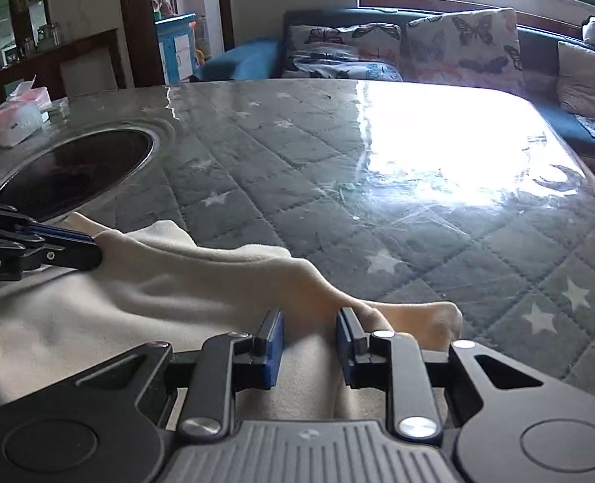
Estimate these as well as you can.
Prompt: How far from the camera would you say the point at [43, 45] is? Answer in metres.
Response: Around 2.063 m

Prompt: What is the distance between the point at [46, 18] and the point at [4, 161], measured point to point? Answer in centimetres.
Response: Around 285.5 cm

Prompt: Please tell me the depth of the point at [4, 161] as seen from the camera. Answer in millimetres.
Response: Around 461 mm

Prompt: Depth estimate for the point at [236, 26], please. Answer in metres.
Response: Around 1.991 m

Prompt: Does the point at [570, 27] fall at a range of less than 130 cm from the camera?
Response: No

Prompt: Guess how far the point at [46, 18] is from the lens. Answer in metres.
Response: Around 2.107 m

